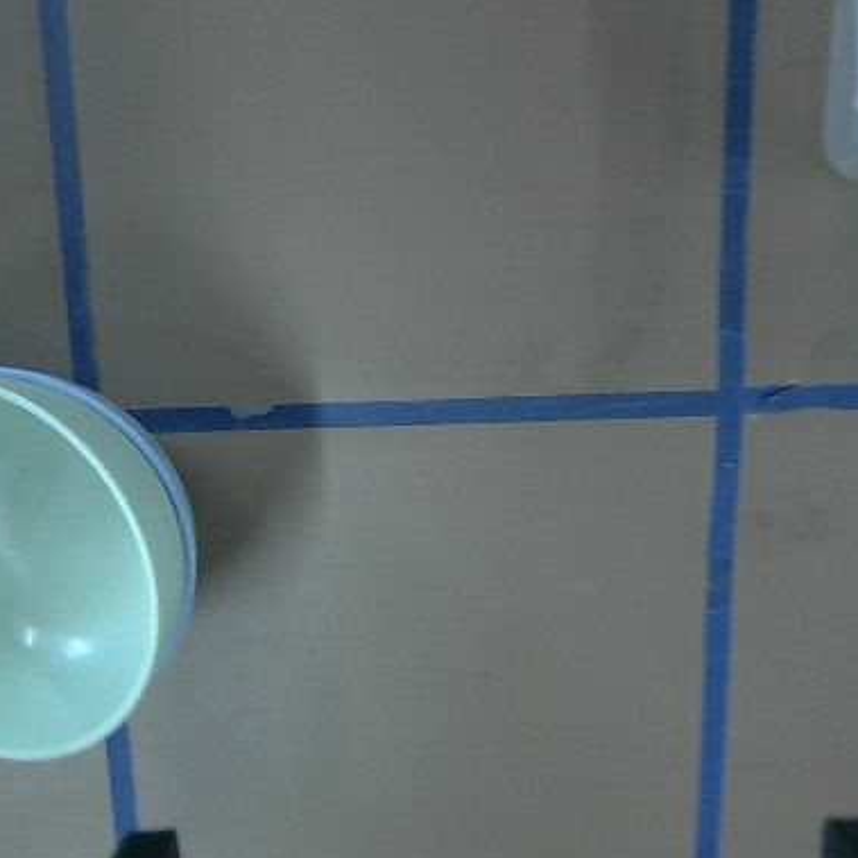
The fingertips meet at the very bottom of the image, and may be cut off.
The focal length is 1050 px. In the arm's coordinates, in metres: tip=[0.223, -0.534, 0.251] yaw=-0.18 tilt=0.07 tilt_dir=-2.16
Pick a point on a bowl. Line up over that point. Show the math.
Bowl: pixel (1, 530)
Where the gripper would land: (465, 505)
Gap right in the image: about -0.182 m
Gap up in the image: about -0.007 m
Image right, in the arm's axes = (cos(yaw), sin(yaw)) = (cos(-0.18), sin(-0.18)) = (0.984, -0.179)
Image up, in the arm's axes = (-sin(yaw), cos(yaw)) = (0.179, 0.984)
Move = gap right * image right + gap up * image up = -0.182 * (0.984, -0.179) + (-0.007) * (0.179, 0.984) = (-0.180, 0.026) m
Target = tip + move = (0.223, -0.534) + (-0.180, 0.026) = (0.043, -0.508) m
Length of the move = sqrt((-0.180)^2 + 0.026^2) = 0.182 m
Lined up already (within 0.02 m)? 0.182 >= 0.02, so no
